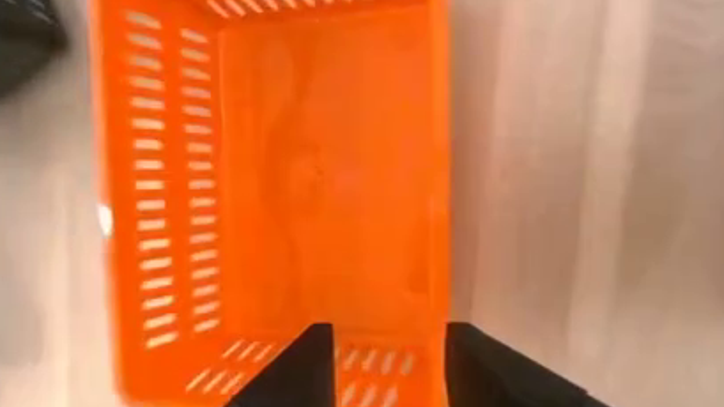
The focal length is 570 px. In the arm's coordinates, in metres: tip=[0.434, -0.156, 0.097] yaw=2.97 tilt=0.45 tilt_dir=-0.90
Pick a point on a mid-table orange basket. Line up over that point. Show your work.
Mid-table orange basket: pixel (280, 172)
Spot straight below the gripper: (465, 297)
Error right in the picture ≈ -0.069 m
Error up in the picture ≈ 0.045 m
Picture right, in the arm's axes = (cos(yaw), sin(yaw)) = (cos(2.97), sin(2.97)) = (-0.985, 0.171)
Picture up, in the arm's axes = (-sin(yaw), cos(yaw)) = (-0.171, -0.985)
Move = error right × picture right + error up × picture up = -0.069 × (-0.985, 0.171) + 0.045 × (-0.171, -0.985) = (0.060, -0.056) m
New position = tip + move = (0.434, -0.156) + (0.060, -0.056) = (0.494, -0.212) m
Length of the move = √(0.060² + (-0.056)²) = 0.082 m
Lined up already (within 0.02 m)? 0.082 ≥ 0.02, so no
